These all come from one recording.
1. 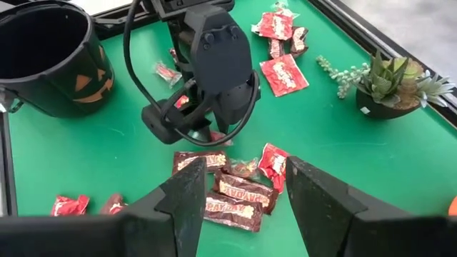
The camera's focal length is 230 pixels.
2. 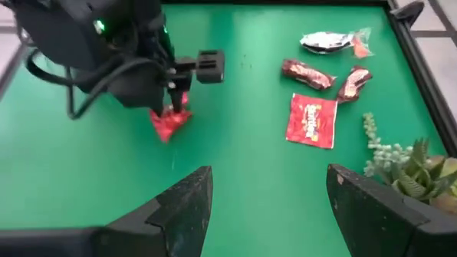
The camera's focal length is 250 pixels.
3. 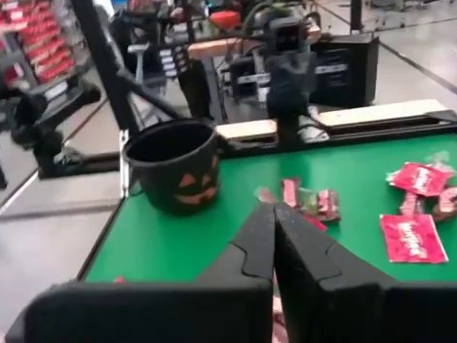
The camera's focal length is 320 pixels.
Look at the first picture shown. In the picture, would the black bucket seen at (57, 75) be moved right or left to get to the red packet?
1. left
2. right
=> 2. right
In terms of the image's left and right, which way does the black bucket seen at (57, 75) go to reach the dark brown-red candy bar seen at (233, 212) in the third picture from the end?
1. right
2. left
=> 1. right
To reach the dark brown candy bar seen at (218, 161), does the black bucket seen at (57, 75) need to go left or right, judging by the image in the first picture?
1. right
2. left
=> 1. right
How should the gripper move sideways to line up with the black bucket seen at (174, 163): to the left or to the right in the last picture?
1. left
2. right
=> 1. left
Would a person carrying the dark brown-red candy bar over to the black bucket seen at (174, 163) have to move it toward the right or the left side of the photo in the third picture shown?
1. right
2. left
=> 2. left
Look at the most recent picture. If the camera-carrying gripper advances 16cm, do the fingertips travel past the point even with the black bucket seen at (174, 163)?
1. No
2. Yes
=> 1. No
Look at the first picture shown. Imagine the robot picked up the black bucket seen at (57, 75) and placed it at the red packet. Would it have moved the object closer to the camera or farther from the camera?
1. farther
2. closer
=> 1. farther
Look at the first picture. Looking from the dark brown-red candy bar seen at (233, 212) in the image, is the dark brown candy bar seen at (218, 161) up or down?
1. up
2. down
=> 1. up
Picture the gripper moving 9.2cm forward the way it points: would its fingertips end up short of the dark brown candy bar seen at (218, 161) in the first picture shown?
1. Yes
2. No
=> 1. Yes
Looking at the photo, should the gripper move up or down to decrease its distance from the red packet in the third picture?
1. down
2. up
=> 1. down
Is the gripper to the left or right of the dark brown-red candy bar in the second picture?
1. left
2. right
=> 1. left
